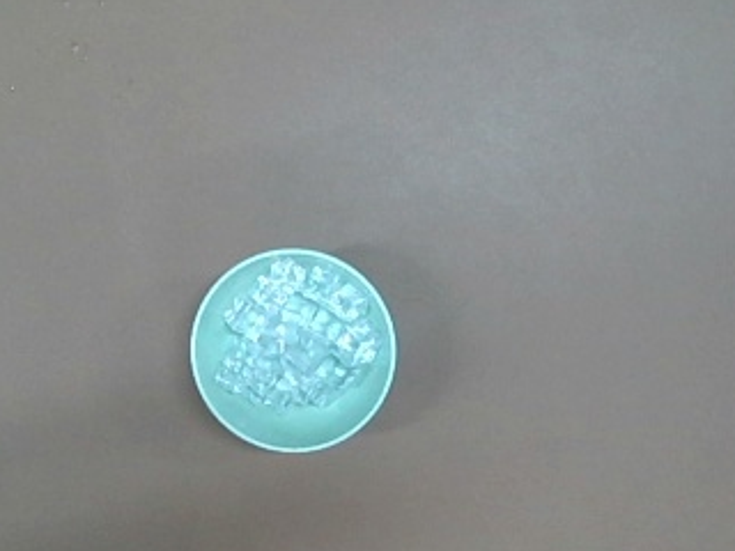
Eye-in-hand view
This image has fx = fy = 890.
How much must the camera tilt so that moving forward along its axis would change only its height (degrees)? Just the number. 2
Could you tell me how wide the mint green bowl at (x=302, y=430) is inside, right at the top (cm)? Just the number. 12.5
